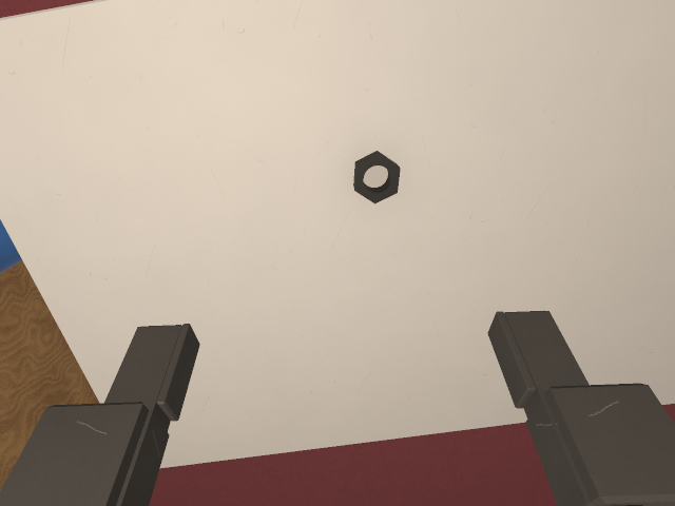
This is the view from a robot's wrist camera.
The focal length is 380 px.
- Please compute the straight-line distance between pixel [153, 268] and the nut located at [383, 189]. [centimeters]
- 24.5 cm.
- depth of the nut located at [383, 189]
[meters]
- 0.342 m.
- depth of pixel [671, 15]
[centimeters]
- 30.4 cm.
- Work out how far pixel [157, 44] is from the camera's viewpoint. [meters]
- 0.306 m.
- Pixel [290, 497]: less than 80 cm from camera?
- No.
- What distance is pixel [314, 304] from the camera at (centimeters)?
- 40.5 cm.
